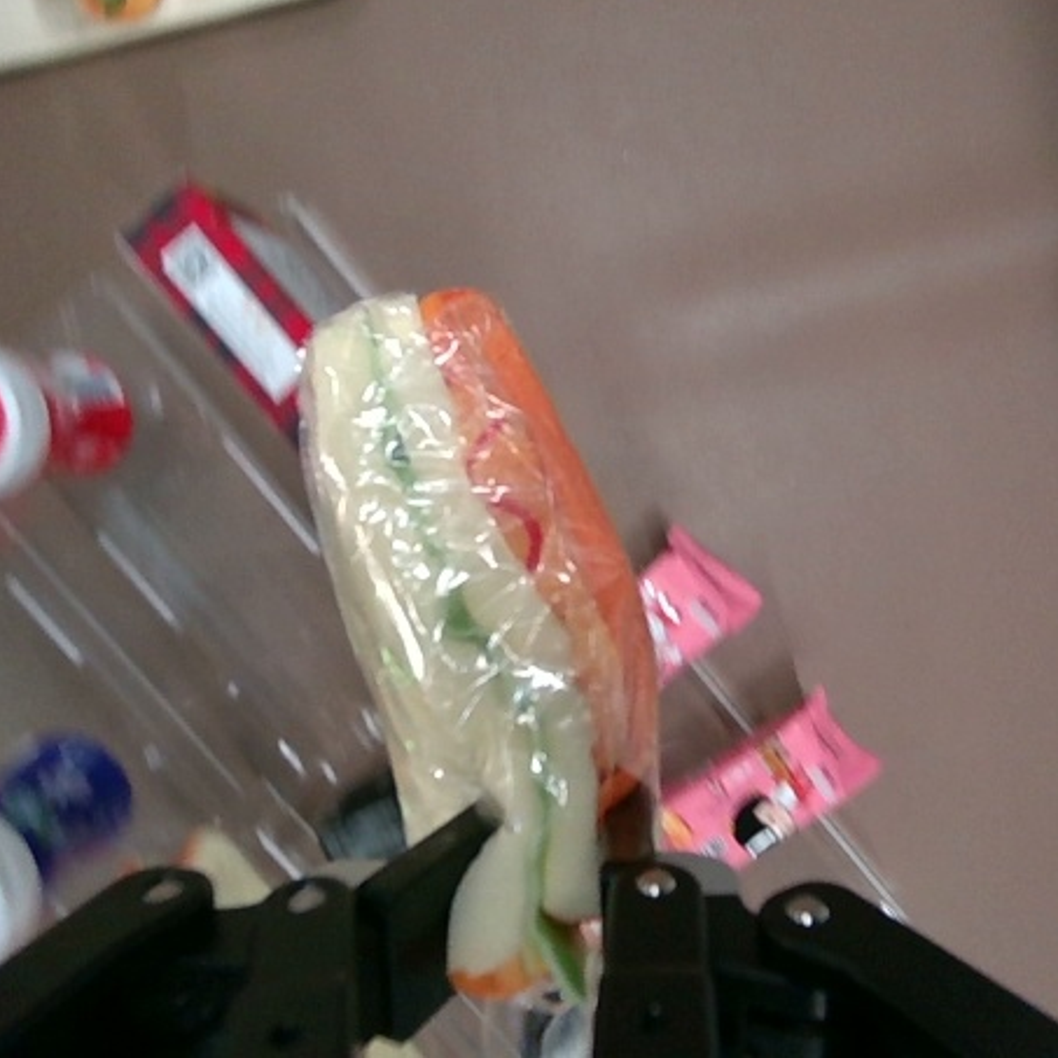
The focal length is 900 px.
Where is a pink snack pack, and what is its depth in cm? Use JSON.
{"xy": [799, 767], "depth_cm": 45.0}
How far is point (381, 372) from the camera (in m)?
0.153
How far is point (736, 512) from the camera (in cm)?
50.5
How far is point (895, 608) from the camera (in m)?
0.516
